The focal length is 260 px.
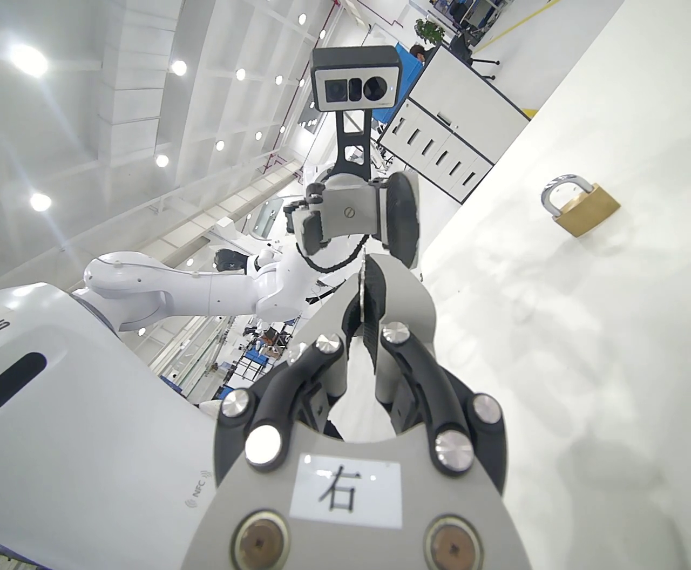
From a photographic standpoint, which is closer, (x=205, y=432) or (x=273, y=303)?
(x=205, y=432)

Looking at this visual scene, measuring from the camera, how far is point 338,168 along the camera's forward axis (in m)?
0.26

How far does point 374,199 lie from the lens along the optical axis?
0.21 metres

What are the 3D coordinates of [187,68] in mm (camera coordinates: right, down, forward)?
(-2401, -3017, 3590)

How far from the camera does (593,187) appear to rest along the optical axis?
215mm

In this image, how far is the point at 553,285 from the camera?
241 mm

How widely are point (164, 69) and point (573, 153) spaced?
4.89 m

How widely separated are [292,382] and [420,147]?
6.793ft

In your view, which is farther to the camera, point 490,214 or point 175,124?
point 175,124

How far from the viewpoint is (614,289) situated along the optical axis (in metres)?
0.19

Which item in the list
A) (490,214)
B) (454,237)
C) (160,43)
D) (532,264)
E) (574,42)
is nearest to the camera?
(532,264)

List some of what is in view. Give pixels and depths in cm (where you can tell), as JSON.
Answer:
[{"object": "key", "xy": [362, 286]}, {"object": "lock", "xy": [586, 209], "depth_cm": 22.3}, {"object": "curved silver shackle", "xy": [561, 186]}]

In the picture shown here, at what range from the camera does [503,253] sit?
330mm

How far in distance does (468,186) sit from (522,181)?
1.72 meters

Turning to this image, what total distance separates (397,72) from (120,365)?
445mm

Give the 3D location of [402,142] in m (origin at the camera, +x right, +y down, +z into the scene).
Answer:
(0.397, -0.933, 1.851)

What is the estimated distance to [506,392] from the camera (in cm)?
23.1

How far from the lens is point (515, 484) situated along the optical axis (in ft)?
0.60
